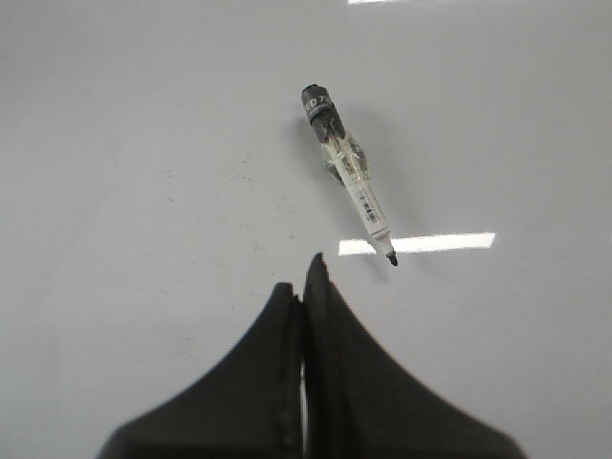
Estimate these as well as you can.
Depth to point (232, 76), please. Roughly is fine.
Relative to the camera, point (232, 76) sits at a depth of 356 mm.
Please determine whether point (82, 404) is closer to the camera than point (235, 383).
No.
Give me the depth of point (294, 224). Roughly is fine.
Point (294, 224) sits 340 mm from the camera.
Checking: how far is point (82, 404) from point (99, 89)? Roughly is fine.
The real-world distance between point (82, 404) and point (99, 89) is approximately 226 mm.
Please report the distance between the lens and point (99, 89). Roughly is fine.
Looking through the camera, point (99, 89) is about 355 mm away.
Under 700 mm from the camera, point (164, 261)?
Yes.
